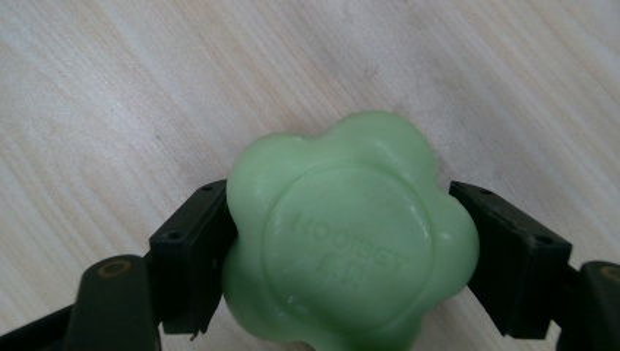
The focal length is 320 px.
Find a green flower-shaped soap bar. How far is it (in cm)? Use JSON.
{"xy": [354, 252], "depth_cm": 6.1}
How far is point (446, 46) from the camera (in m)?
0.106
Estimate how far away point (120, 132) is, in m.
0.105
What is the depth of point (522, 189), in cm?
10.9
